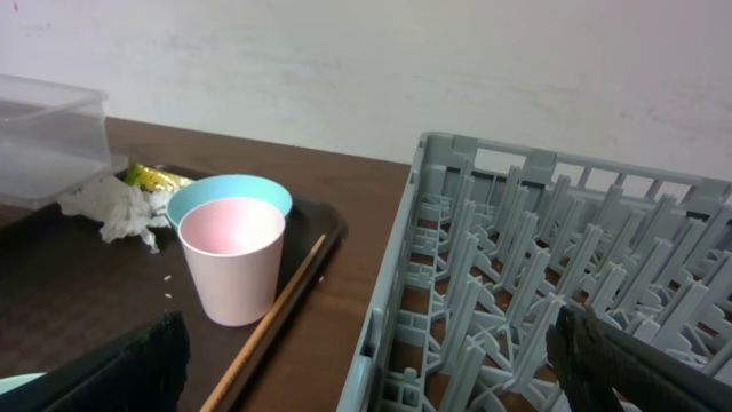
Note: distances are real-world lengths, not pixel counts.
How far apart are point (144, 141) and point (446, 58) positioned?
49.2 cm

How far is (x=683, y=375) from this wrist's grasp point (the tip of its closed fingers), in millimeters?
63

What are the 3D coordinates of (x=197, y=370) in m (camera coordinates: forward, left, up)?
(0.259, 0.116, -0.117)

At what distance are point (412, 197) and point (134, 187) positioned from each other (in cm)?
30.2

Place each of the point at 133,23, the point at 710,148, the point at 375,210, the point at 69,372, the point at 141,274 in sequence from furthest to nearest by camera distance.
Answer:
the point at 133,23 > the point at 710,148 > the point at 375,210 > the point at 141,274 > the point at 69,372

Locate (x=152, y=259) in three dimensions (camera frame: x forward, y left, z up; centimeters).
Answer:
(35.3, 20.1, -5.3)

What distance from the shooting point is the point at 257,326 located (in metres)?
0.292

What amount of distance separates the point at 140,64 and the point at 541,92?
64.6 cm

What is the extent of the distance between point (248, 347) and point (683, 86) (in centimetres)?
62.8

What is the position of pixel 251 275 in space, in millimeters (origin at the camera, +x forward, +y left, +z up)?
(257, 77, -49)

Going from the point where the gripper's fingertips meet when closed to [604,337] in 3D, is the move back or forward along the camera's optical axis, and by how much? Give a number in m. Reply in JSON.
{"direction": "back", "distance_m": 0.021}

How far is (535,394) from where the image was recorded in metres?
0.256

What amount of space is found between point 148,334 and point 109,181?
39.8 centimetres

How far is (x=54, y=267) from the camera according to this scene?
33.0 centimetres

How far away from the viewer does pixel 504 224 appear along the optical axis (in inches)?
15.78

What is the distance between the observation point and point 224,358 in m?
0.269

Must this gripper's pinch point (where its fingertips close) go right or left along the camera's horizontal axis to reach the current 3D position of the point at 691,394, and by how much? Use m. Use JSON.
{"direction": "right", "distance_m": 0.051}

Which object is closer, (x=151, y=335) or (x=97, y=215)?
(x=151, y=335)

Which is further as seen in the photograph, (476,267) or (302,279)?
(476,267)

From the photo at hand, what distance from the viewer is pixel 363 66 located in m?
0.561

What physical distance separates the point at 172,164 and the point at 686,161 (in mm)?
757

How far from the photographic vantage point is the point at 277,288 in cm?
33.3

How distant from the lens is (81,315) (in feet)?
0.947

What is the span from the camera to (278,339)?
0.949 ft

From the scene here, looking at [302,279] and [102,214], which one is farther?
[102,214]

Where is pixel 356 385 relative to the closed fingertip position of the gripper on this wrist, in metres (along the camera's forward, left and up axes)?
(0.061, 0.003, -0.041)

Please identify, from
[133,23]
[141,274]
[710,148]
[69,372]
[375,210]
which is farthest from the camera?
[133,23]
